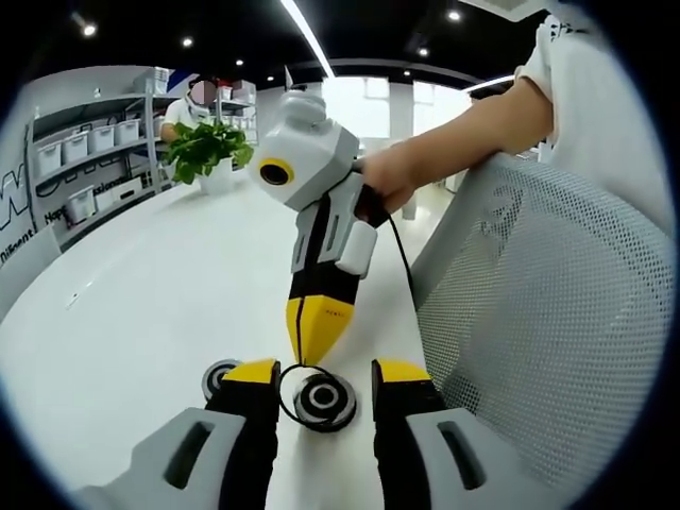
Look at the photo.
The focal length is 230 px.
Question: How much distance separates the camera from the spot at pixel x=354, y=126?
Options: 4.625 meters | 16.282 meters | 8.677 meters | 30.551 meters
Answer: 4.625 meters

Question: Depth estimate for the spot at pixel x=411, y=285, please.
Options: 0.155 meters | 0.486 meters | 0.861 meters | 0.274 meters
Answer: 0.274 meters

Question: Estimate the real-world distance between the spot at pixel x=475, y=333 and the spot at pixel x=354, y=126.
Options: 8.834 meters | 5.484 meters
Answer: 5.484 meters

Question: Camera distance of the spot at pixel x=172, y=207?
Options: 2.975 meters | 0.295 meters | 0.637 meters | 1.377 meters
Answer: 0.637 meters

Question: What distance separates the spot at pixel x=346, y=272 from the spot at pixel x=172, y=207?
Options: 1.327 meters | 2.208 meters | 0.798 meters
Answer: 0.798 meters

